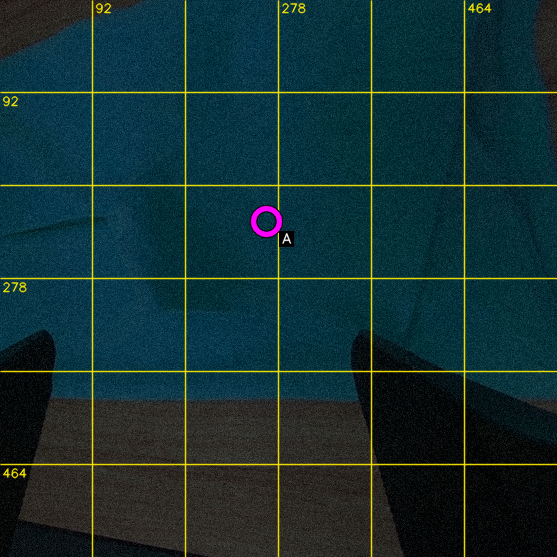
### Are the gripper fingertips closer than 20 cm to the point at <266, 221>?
Yes.

